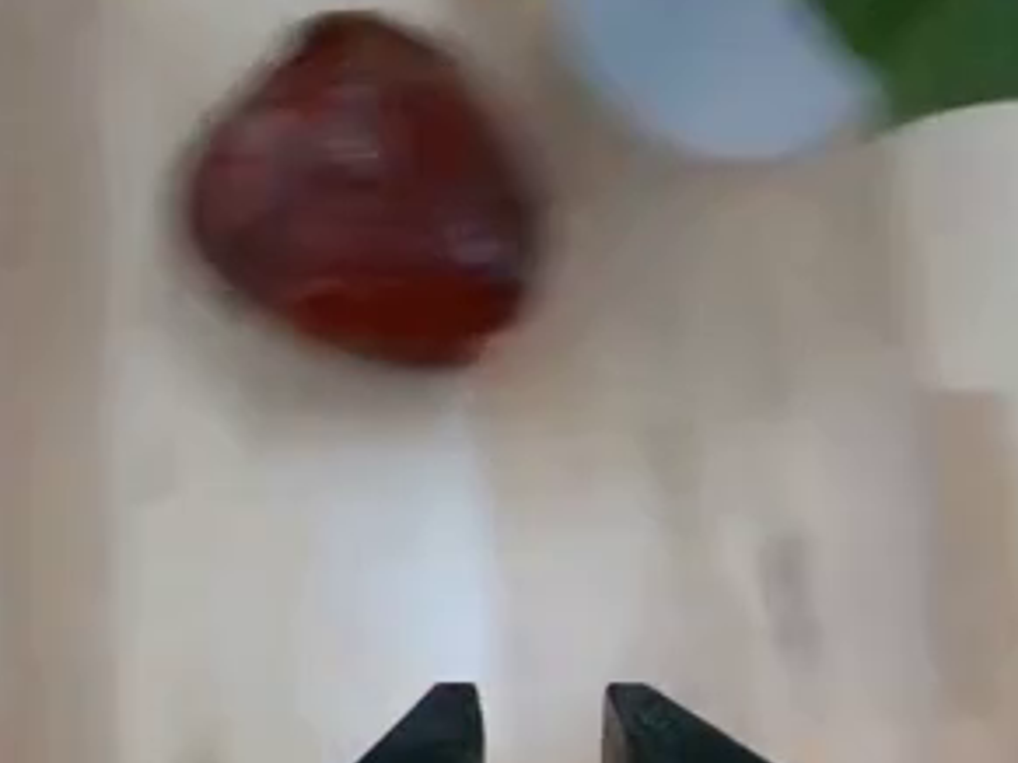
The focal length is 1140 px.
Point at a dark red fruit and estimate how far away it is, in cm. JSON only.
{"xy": [358, 201], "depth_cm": 24.3}
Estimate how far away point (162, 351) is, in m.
0.289
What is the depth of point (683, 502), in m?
0.304
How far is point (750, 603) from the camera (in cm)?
30.1
